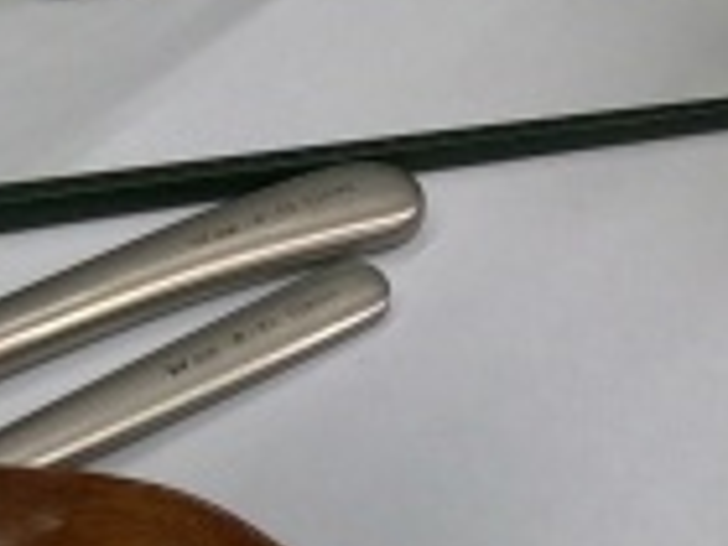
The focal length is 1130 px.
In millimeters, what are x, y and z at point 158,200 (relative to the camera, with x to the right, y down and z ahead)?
(-35, -12, 198)

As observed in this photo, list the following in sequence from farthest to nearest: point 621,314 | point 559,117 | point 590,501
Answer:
point 559,117 > point 621,314 > point 590,501

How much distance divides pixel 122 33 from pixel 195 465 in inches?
4.14

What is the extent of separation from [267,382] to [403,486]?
2.7 cm

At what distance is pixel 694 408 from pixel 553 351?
0.023 metres

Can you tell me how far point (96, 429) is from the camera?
0.161 m

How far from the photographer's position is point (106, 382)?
0.547ft

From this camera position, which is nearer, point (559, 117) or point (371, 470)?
point (371, 470)

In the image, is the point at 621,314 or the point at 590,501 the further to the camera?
the point at 621,314

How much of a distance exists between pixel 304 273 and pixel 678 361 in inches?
2.43

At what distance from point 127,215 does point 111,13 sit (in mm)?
58

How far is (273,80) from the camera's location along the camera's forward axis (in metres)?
0.223

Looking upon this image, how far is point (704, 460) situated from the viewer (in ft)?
0.531

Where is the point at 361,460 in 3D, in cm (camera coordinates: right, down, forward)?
(0.0, 2.7, 16.2)

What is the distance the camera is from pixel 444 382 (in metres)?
0.172

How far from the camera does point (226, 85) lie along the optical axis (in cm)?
22.2

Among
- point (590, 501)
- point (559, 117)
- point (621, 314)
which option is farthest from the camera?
point (559, 117)

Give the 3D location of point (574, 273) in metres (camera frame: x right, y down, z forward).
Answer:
(0.035, 0.000, 0.188)

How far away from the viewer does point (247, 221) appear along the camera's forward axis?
0.612ft

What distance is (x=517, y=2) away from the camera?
242 millimetres

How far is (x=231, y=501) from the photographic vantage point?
0.157 m
